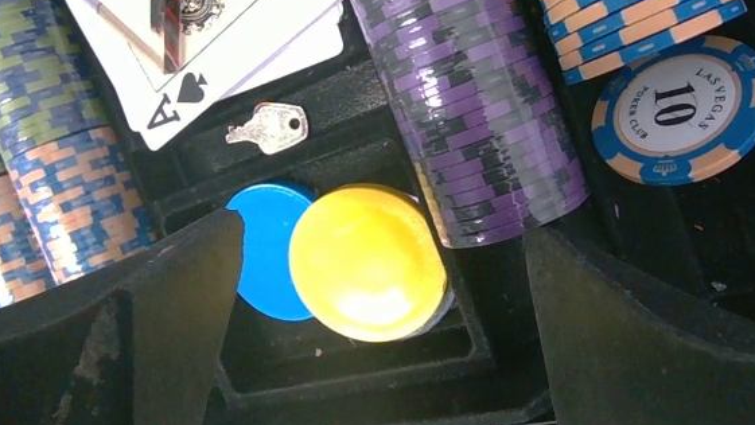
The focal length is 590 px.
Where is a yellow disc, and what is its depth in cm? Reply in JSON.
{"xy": [366, 269], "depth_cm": 17.8}
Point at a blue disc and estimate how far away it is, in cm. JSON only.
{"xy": [272, 205], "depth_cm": 19.5}
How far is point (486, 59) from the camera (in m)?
0.130
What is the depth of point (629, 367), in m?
0.079
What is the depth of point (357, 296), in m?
0.180
